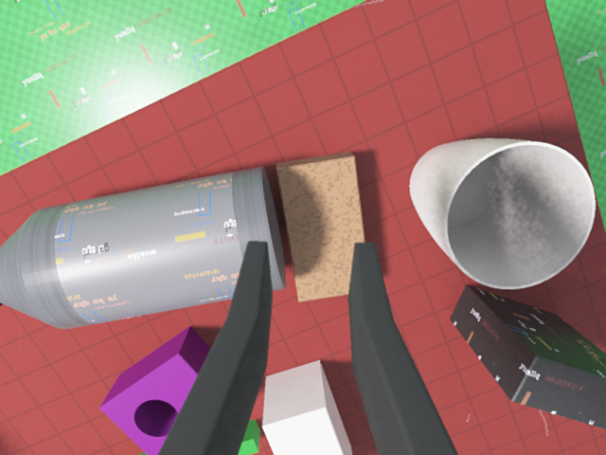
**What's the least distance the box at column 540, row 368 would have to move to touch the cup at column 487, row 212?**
3.6 centimetres

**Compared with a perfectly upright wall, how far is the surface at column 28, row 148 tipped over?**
90 degrees

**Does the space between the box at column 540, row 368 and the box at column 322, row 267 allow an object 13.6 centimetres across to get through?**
nope

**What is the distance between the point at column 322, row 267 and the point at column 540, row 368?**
12.0 centimetres

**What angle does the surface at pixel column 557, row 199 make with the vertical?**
3 degrees

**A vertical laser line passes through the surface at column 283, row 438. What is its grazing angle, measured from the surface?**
90 degrees

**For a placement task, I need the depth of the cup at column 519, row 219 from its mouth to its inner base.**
7.7 centimetres

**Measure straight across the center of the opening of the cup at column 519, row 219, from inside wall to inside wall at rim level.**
6.3 centimetres

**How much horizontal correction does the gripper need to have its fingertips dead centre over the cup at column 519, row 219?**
9.5 centimetres

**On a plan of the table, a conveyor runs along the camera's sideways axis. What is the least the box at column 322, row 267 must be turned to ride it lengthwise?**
81 degrees

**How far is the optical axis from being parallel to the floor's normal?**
16 degrees

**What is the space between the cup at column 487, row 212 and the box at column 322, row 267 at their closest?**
3.0 centimetres

